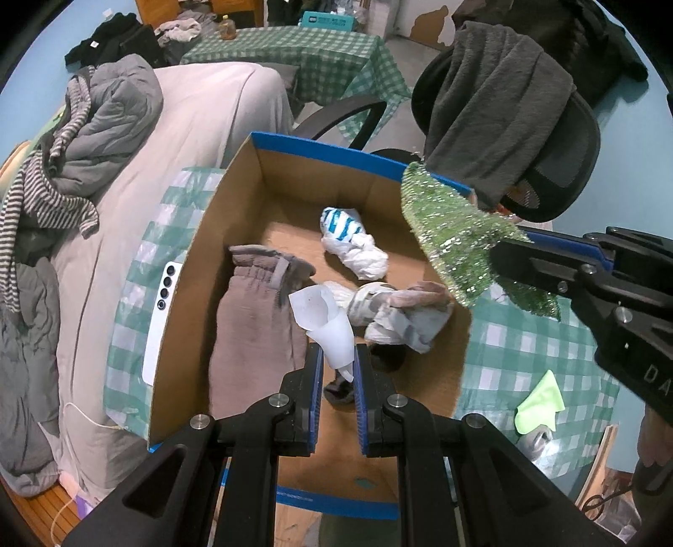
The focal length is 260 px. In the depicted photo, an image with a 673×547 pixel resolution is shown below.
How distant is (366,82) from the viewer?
1008 millimetres

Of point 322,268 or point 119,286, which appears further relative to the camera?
point 119,286

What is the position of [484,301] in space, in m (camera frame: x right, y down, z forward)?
(0.198, 0.023, 0.301)

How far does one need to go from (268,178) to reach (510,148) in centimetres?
51.1

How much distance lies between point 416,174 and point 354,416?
0.801 feet

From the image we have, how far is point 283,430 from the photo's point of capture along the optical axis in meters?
0.069

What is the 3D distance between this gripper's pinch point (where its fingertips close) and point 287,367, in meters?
0.124

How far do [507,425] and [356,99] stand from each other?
0.677 metres

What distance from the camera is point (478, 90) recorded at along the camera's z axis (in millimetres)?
363

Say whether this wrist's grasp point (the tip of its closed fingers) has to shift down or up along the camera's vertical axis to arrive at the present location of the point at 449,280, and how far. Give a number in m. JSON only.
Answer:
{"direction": "up", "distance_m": 0.036}

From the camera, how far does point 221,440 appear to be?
2.46 inches

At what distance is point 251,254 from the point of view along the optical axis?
0.227 metres

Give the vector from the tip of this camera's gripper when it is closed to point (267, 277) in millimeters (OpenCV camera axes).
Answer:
(-62, -41, 100)

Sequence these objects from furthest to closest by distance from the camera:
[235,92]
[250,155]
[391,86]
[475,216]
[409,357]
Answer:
[391,86] > [235,92] > [409,357] > [250,155] > [475,216]

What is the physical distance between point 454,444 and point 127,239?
0.787m

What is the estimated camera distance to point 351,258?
26.6 cm

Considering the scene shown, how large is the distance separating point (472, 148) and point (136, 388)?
2.496 ft

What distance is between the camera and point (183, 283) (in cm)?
17.8

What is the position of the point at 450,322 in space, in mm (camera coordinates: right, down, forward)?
(98, 33, 204)

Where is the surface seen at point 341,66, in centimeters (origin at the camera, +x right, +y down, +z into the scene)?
(2.9, -109.6, 96.0)

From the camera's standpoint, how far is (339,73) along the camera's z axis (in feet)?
3.299

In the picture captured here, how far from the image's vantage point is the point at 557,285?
71mm

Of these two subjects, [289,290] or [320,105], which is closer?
[289,290]

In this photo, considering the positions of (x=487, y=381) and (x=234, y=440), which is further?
(x=487, y=381)

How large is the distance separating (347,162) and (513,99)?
461 millimetres

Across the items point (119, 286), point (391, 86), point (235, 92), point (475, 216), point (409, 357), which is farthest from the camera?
point (391, 86)

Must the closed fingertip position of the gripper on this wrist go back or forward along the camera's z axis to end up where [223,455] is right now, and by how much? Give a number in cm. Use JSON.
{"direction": "back", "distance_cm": 6.9}
